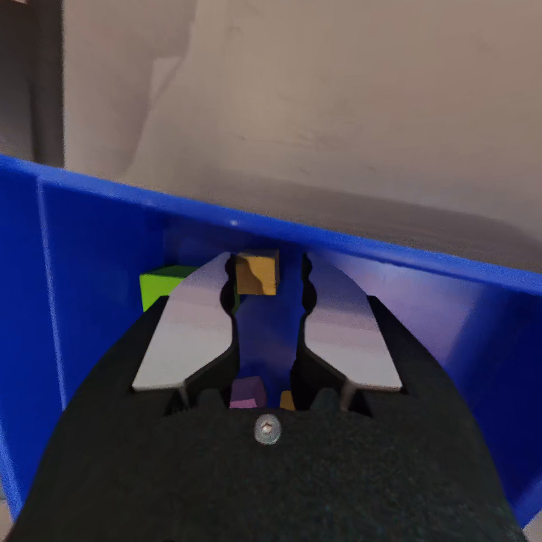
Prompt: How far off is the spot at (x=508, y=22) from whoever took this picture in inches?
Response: 4.6 inches

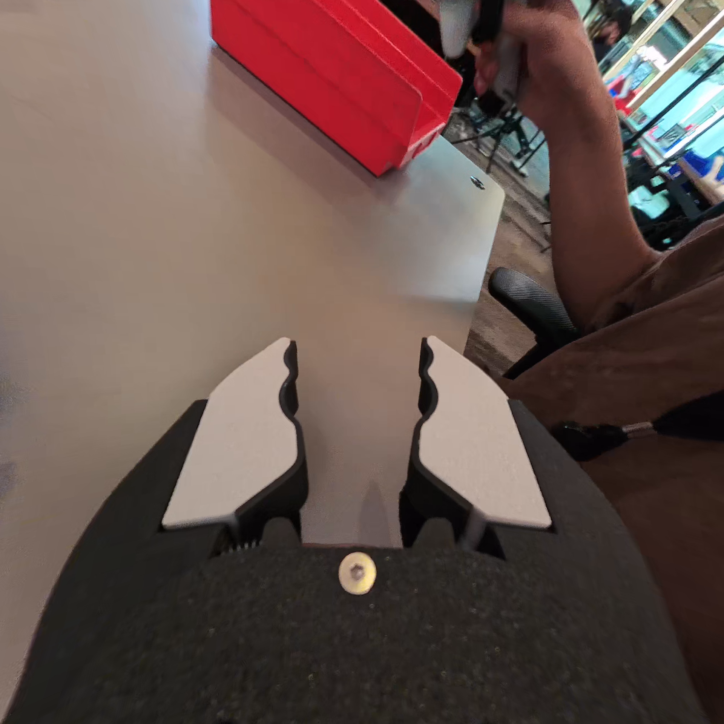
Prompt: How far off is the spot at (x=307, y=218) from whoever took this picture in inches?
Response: 12.1 inches

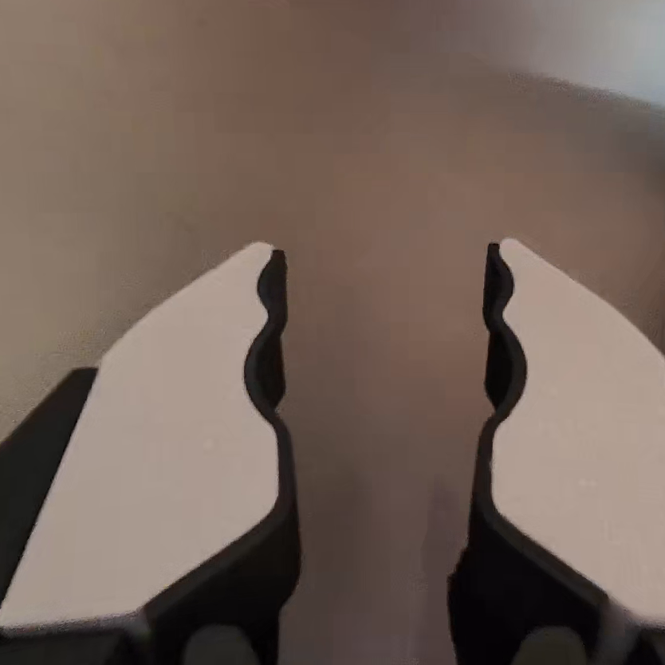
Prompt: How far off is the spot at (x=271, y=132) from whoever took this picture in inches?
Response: 9.5 inches

